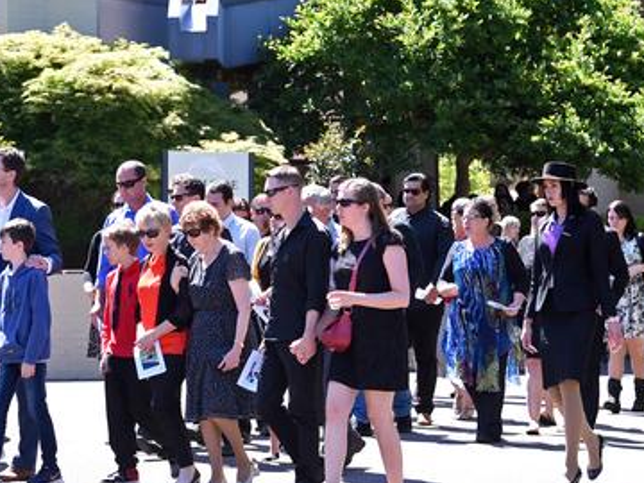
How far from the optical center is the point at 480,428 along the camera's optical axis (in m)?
15.5

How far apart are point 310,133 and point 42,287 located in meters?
17.0

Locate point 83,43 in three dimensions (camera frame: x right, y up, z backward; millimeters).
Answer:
(-3163, 2619, -28133)

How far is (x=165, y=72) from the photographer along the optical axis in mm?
28151

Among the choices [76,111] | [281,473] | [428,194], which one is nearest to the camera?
[281,473]

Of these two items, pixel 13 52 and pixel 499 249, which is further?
pixel 13 52

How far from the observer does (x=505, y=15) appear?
28.4 metres

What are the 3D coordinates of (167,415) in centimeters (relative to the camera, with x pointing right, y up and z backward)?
(-91, -102, -1248)

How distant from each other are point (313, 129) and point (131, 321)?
674 inches

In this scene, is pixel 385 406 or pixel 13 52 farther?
pixel 13 52

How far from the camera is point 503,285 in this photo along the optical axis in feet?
51.5

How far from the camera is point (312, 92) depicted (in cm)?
2979

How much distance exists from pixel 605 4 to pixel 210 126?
6041 mm

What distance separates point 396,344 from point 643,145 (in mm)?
17140

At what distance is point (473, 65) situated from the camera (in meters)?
28.5

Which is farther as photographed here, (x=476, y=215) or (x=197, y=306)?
(x=476, y=215)

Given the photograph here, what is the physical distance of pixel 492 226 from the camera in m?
15.8

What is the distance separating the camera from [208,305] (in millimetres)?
12419

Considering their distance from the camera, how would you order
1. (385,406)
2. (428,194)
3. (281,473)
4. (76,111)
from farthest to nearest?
(76,111)
(428,194)
(281,473)
(385,406)

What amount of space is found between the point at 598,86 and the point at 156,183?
6141mm

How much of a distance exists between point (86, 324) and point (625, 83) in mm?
9302

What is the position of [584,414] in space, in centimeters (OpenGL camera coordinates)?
(158, -104, -1277)

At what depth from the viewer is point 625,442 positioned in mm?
15682
